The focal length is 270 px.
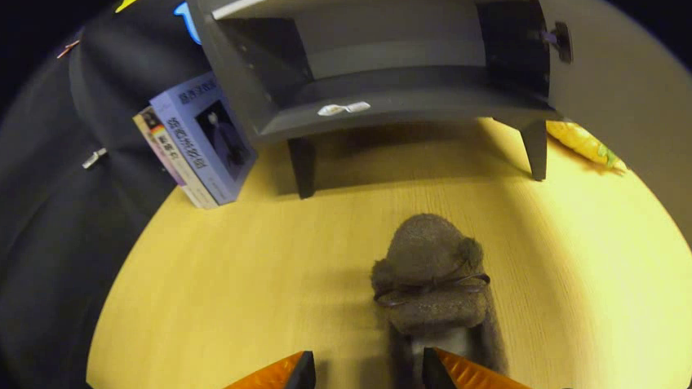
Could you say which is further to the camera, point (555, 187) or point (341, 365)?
point (555, 187)

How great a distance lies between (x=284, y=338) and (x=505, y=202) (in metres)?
0.30

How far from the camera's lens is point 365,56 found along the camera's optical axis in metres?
0.45

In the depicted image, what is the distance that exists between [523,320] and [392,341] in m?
0.12

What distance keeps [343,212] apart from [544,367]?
0.961 feet

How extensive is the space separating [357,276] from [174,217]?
16.30 inches

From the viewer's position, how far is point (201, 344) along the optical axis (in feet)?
0.73

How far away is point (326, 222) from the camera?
32.8cm

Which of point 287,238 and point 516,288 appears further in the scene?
point 287,238

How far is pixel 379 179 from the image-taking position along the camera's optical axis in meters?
0.37

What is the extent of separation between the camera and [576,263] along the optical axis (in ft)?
0.61

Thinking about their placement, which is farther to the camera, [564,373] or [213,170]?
[213,170]

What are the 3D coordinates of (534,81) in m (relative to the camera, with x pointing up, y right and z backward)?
(0.177, 0.221, -0.242)

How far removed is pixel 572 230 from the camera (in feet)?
0.71

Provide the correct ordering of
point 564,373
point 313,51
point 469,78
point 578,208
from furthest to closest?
1. point 313,51
2. point 469,78
3. point 578,208
4. point 564,373

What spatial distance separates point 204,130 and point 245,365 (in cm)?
35.8

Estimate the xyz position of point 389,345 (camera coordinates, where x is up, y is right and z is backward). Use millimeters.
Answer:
(-141, 35, -184)

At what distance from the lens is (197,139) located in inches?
13.16

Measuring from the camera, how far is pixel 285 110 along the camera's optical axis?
1.166ft

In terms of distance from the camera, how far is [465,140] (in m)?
0.40

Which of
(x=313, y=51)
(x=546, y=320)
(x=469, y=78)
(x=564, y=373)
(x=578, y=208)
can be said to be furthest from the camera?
(x=313, y=51)

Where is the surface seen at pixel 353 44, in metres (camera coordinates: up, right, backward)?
(0.334, 0.007, -0.435)

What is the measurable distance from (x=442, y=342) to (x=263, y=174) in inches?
16.44
